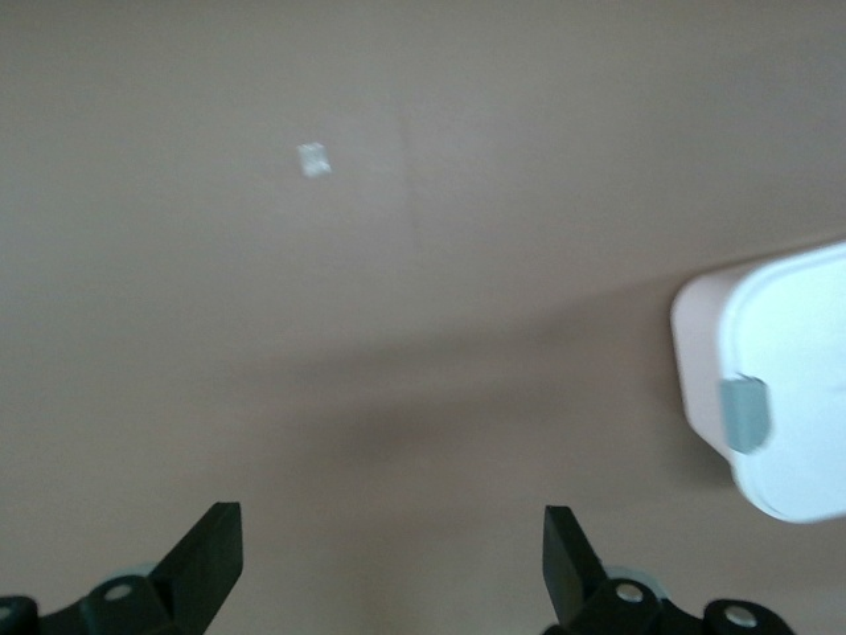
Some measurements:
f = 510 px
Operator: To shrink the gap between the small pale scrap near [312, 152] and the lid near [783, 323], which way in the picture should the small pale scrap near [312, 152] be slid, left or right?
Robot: right
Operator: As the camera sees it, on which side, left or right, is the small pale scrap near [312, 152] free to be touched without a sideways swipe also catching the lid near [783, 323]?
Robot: left
